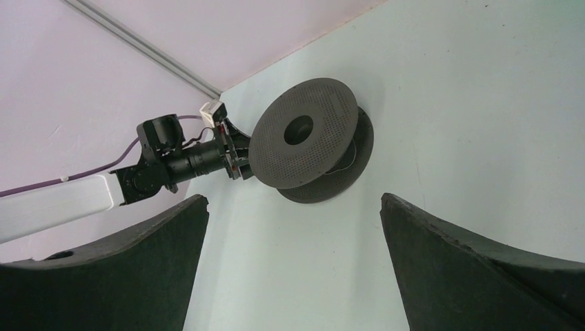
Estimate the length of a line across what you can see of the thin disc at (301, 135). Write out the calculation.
Actual size ≈ 19.9 cm
Endpoints: (259, 178), (348, 88)
Size in the image = √((348 − 259)² + (178 − 88)²) = 127 px
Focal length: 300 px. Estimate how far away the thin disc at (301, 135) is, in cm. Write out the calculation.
Distance = focal length × actual size / size in the image = 300 × 19.9 / 127 = 47.0 cm
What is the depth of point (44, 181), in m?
0.646
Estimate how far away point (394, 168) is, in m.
0.409
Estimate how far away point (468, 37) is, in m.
0.417
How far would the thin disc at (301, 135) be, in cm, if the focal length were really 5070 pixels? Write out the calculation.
Distance = focal length × actual size / size in the image = 5070 × 19.9 / 127 = 794.4 cm
